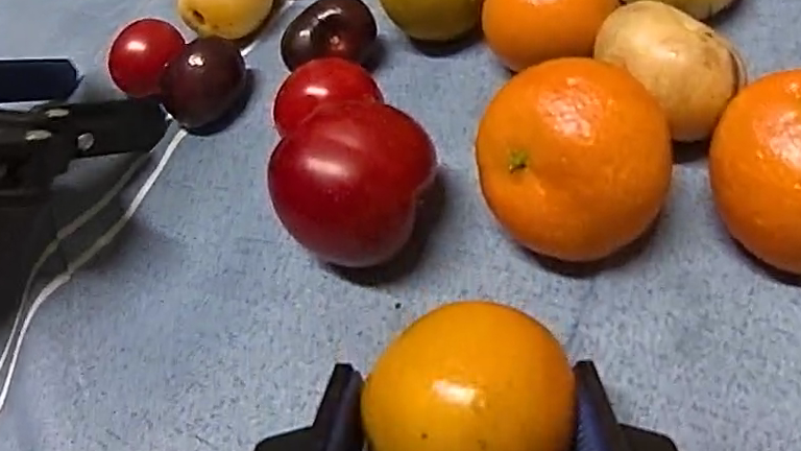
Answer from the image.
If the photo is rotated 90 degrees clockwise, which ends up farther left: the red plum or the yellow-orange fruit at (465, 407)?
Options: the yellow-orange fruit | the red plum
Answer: the yellow-orange fruit
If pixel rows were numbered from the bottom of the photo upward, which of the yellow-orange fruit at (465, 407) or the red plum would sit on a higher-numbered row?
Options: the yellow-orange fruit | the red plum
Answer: the red plum
